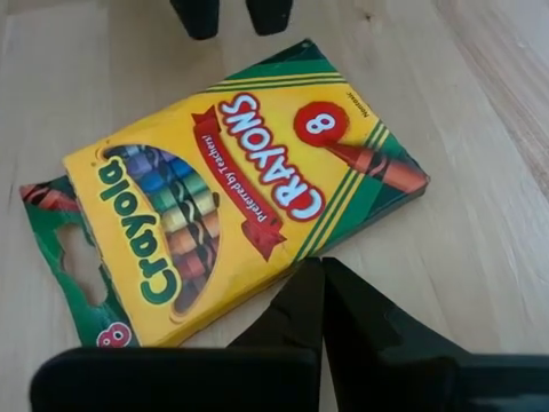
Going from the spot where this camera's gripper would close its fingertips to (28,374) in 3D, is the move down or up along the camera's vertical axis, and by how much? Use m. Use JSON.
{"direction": "down", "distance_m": 0.034}

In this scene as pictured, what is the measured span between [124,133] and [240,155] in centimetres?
4.4

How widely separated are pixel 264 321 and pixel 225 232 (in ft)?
0.178

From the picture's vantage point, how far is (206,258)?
0.381ft

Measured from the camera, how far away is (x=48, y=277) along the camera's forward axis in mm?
130

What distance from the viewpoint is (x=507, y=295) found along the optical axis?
0.123m

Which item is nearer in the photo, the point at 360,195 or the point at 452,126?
the point at 360,195

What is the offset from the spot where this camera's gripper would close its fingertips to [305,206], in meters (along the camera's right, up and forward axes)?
(-0.002, 0.020, 0.012)

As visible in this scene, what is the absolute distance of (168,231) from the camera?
0.120 metres

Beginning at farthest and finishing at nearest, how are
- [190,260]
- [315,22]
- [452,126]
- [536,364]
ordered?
[315,22]
[452,126]
[190,260]
[536,364]

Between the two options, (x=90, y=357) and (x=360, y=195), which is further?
(x=360, y=195)

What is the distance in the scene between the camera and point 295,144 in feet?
0.426

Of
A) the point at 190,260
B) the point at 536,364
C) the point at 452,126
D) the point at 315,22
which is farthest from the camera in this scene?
the point at 315,22

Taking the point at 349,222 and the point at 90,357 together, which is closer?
the point at 90,357

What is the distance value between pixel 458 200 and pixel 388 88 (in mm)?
60

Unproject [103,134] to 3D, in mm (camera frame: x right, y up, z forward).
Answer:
(-72, 30, 157)

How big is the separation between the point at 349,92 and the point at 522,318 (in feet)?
0.324

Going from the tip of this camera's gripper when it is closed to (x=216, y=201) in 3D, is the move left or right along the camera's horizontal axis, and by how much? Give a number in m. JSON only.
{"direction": "left", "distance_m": 0.031}

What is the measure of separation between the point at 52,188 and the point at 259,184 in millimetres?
79

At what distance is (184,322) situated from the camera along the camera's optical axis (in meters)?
0.110

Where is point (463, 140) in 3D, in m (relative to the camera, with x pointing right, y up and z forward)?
(0.078, 0.027, 0.150)

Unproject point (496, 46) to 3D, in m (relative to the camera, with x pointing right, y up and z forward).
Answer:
(0.106, 0.076, 0.173)

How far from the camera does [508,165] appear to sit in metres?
0.145

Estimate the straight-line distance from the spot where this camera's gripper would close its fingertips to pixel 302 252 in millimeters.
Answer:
10

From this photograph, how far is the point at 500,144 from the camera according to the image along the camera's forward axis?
149 millimetres

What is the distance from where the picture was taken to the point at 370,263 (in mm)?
126

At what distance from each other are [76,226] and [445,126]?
0.149m
